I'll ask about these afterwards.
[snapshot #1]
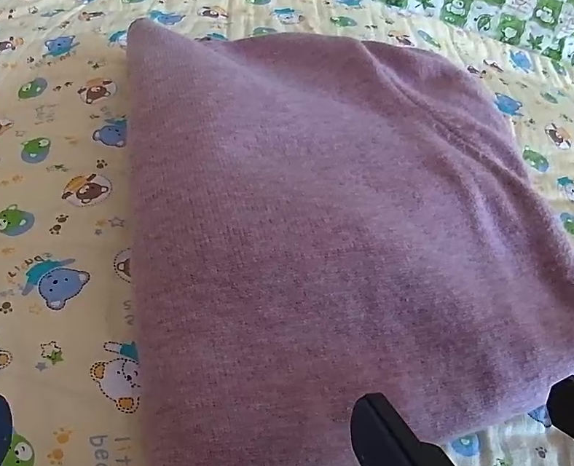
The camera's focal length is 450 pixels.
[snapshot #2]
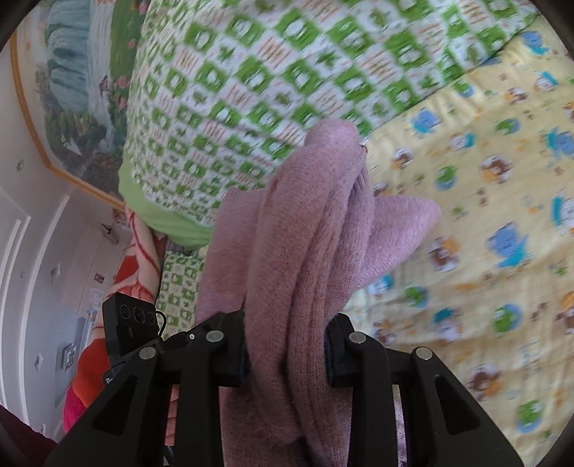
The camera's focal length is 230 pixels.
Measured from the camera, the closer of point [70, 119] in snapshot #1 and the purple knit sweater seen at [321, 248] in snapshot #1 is the purple knit sweater seen at [321, 248] in snapshot #1.
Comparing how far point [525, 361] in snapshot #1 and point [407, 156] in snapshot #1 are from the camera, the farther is point [407, 156] in snapshot #1.
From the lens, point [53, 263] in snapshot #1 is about nine inches away.
